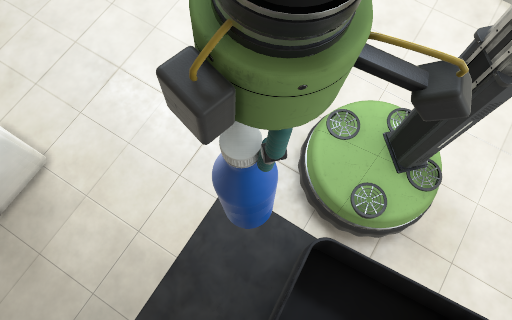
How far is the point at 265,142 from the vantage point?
0.25m

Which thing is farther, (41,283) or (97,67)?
(97,67)

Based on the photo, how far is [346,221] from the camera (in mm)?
1419

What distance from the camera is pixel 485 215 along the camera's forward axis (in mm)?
1586

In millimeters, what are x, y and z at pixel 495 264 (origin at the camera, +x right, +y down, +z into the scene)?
(1007, 439, 1518)

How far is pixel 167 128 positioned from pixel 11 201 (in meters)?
0.76

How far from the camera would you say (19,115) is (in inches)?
69.18

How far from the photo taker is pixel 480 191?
5.321 ft

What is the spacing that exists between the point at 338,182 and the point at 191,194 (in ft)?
2.15

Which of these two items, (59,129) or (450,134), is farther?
(59,129)

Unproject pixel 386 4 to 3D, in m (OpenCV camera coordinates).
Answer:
(0.712, -0.848, 1.970)

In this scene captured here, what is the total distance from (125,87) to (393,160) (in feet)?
4.28

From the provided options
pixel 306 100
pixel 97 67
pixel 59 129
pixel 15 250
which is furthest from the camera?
pixel 97 67

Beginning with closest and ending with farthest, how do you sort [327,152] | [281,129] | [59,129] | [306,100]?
[306,100] → [281,129] → [327,152] → [59,129]

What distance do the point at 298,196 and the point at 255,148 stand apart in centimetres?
136.6

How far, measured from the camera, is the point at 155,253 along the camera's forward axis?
153.9cm

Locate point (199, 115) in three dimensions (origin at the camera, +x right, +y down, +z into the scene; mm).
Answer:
(-24, -19, 152)

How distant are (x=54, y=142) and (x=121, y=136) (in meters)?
0.32

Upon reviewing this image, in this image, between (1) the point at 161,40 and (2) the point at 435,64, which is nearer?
(2) the point at 435,64

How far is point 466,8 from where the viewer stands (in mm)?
1959

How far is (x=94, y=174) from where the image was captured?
65.20 inches

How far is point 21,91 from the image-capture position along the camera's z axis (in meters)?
1.80

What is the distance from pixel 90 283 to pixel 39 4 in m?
1.53
